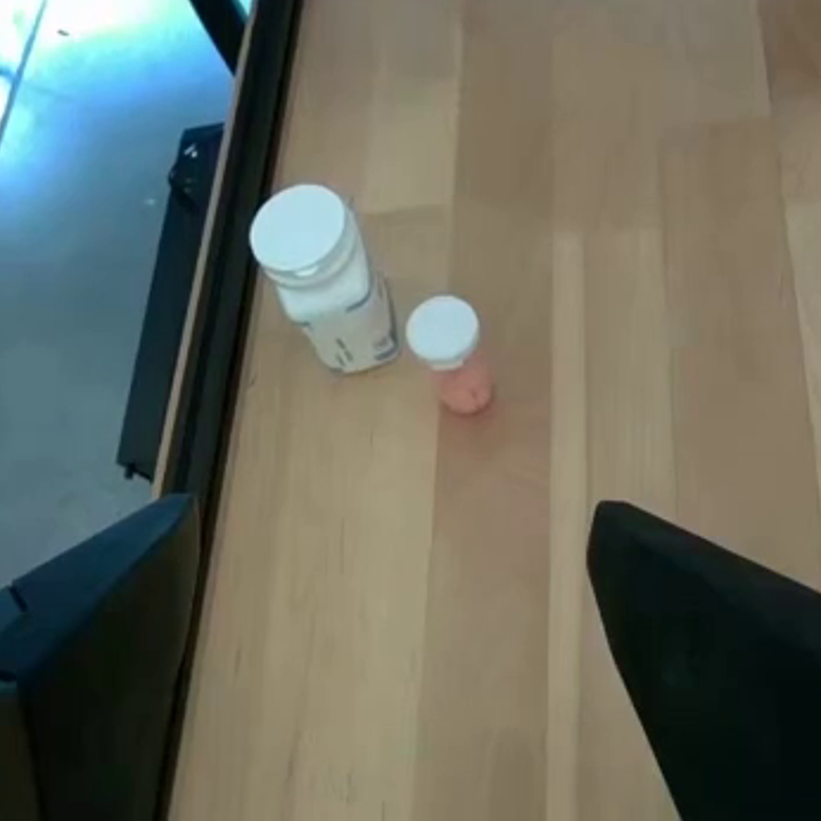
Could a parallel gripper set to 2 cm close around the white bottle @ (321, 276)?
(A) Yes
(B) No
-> (B) No
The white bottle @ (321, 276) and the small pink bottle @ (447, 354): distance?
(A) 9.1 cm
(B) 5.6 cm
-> (B) 5.6 cm
